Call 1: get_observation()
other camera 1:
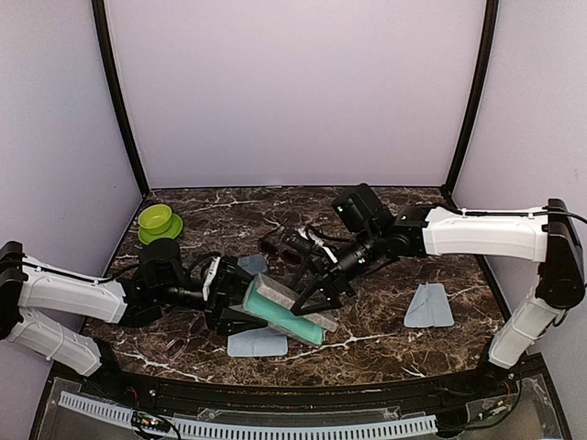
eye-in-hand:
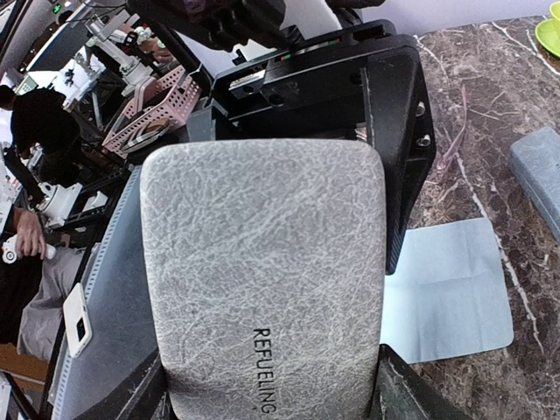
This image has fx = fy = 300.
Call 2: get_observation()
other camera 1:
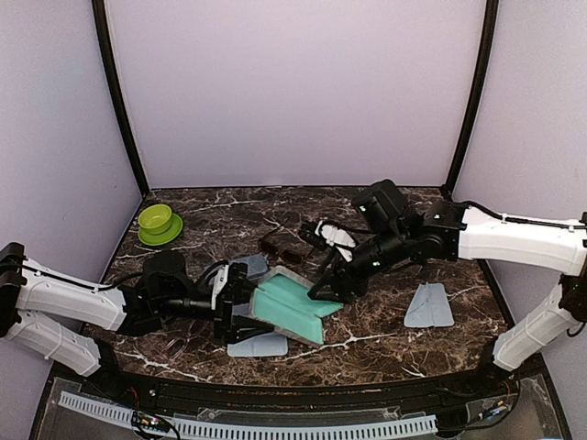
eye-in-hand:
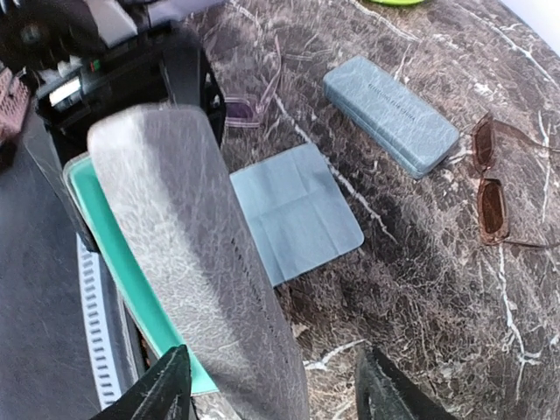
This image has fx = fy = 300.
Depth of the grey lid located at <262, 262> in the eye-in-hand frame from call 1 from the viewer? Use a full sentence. The grey lid located at <262, 262> in the eye-in-hand frame from call 1 is at a depth of 7.5 centimeters.
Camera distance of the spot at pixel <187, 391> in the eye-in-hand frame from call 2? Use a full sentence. Measured from the camera, the spot at pixel <187, 391> in the eye-in-hand frame from call 2 is 8.9 centimeters away.
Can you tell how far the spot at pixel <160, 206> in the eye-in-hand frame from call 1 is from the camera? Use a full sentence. The camera is separated from the spot at pixel <160, 206> in the eye-in-hand frame from call 1 by 7.2 centimeters.
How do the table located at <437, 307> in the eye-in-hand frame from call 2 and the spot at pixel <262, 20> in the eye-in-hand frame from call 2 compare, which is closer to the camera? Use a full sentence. Of the spot at pixel <262, 20> in the eye-in-hand frame from call 2 and the table located at <437, 307> in the eye-in-hand frame from call 2, the one nearer the lens is the table located at <437, 307> in the eye-in-hand frame from call 2.
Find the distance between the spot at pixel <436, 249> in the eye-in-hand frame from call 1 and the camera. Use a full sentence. The distance from the camera to the spot at pixel <436, 249> in the eye-in-hand frame from call 1 is 26.3 centimeters.
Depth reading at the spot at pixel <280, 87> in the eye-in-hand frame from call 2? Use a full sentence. The distance from the camera to the spot at pixel <280, 87> in the eye-in-hand frame from call 2 comes out to 37.0 centimeters.
